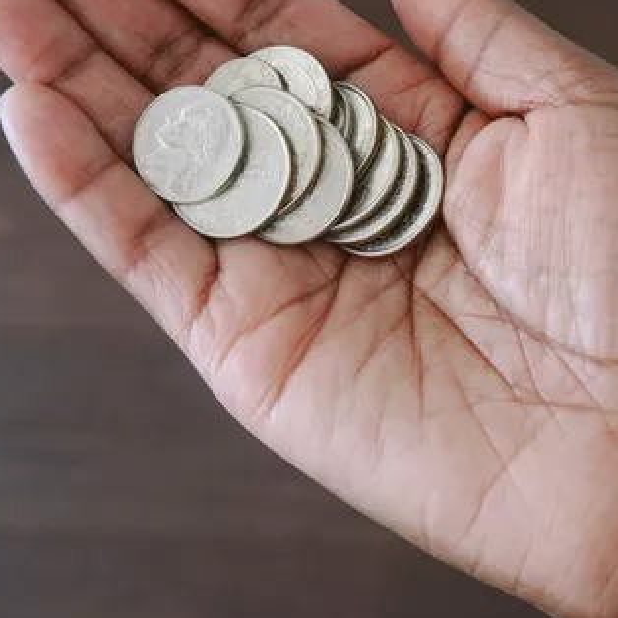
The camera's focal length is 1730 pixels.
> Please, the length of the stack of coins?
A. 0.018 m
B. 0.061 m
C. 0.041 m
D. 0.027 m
B
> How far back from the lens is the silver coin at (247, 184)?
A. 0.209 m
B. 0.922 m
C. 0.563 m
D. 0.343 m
D
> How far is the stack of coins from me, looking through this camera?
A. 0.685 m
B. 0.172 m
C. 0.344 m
C
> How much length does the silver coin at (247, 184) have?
0.025 m.
